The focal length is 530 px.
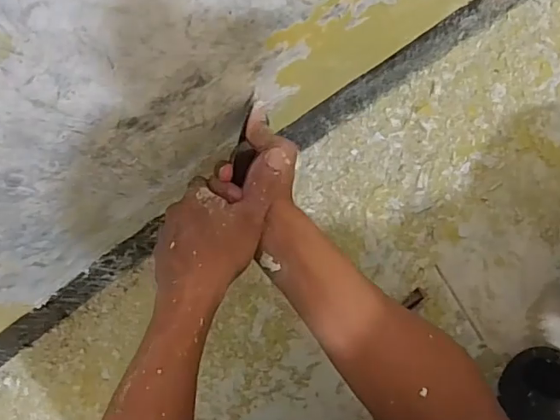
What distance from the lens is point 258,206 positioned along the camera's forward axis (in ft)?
1.39

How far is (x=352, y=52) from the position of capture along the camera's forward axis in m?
0.50

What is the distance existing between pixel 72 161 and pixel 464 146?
0.45 m

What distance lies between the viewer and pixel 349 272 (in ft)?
1.37

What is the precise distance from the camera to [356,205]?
25.26 inches

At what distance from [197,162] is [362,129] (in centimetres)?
22.7

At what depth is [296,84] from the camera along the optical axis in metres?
0.49

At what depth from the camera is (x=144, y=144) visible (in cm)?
44.7

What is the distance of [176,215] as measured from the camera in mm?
439

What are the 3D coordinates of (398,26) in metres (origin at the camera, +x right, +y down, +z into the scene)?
(0.122, -0.185, 0.499)

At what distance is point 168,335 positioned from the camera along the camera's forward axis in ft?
1.22

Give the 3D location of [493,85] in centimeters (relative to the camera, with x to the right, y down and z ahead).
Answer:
(27.1, -15.6, 60.9)

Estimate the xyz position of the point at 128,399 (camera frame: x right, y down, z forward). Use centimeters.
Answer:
(-10.6, 13.6, 34.7)

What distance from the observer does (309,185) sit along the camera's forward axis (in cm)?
65.6
